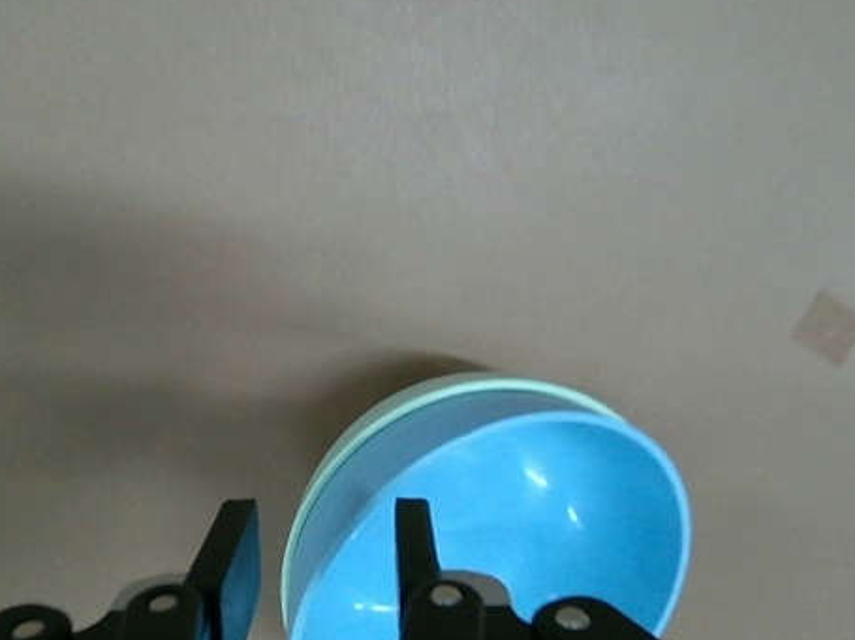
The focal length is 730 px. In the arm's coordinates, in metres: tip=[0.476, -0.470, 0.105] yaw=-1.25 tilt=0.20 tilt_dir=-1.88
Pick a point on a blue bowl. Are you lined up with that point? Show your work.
Blue bowl: pixel (557, 500)
Going straight down, the gripper lands at: (299, 385)
Offset right in the picture ≈ 0.087 m
Offset up in the picture ≈ -0.039 m
Picture right, in the arm's axes = (cos(yaw), sin(yaw)) = (cos(-1.25), sin(-1.25)) = (0.315, -0.949)
Picture up, in the arm's axes = (-sin(yaw), cos(yaw)) = (0.949, 0.315)
Move = offset right × picture right + offset up × picture up = 0.087 × (0.315, -0.949) + (-0.039) × (0.949, 0.315) = (-0.010, -0.095) m
New position = tip + move = (0.476, -0.470) + (-0.010, -0.095) = (0.466, -0.565) m
Length of the move = √((-0.010)² + (-0.095)²) = 0.096 m
Lined up (within 0.02 m)? 0.096 ≥ 0.02, so no
